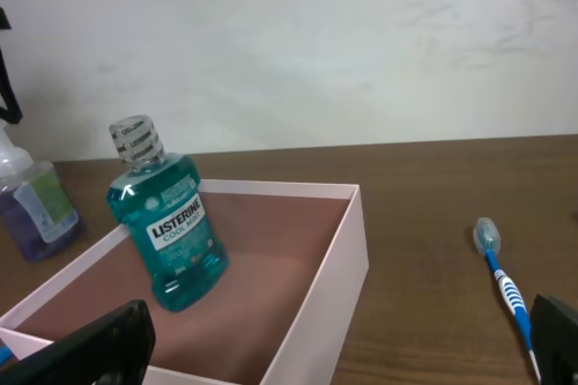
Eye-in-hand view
gripper to the box at (254, 340): go left or go right?
A: left B: right
A: left
Tell me the distance from the camera to the box at (254, 340).
A: 50.8 cm B: 18.8 cm C: 83.6 cm D: 30.9 cm
D: 30.9 cm
In the gripper frame, how far must I translate up or down so I'm aligned with the box at (254, 340)?
A: down by 17.6 cm B: up by 17.6 cm
A: down by 17.6 cm
Along the line the hand is pointing, how far ahead of the fingertips does the mouthwash bottle at (156, 206) lie?
A: 10.5 cm B: 19.2 cm C: 34.9 cm D: 5.8 cm
B: 19.2 cm
Robot, how far forward along the tool axis is the toothbrush at (486, 230) from your fingertips?
A: 23.6 cm B: 13.1 cm
A: 23.6 cm
Does the toothbrush at (486, 230) lie left or right of the jaws?
A: right B: left
A: right
